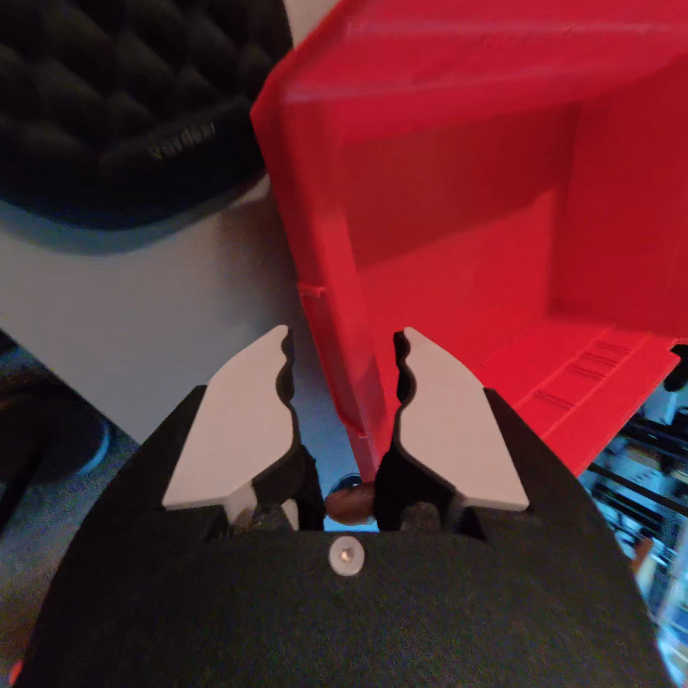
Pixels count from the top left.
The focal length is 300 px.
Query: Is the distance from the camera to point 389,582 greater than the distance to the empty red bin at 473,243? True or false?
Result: false
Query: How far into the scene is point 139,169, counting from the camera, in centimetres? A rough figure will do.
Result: 10 cm
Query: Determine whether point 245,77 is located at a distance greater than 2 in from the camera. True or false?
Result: true
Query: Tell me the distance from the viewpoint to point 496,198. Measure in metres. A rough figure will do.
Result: 0.22 m
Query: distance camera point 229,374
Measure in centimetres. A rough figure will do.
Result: 10 cm
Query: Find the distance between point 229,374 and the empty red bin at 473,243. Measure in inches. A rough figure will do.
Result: 8 in
